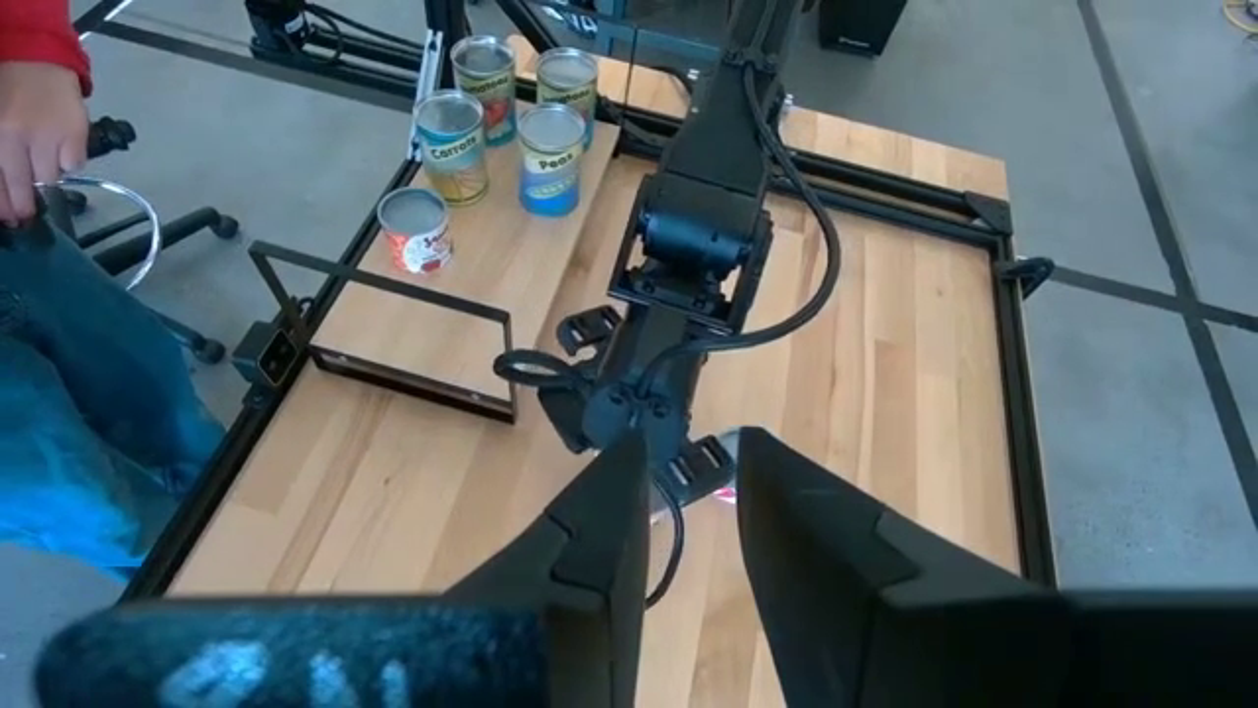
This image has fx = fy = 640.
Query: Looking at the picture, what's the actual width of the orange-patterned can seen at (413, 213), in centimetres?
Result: about 5.9 cm
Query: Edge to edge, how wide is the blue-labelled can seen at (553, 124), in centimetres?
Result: about 5.8 cm
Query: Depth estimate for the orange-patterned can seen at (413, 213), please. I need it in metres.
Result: about 0.618 m
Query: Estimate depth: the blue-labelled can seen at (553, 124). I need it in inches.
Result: about 25.3 in
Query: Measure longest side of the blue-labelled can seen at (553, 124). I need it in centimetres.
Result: about 11.4 cm
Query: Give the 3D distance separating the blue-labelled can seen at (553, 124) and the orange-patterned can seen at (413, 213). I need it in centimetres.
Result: about 16.5 cm
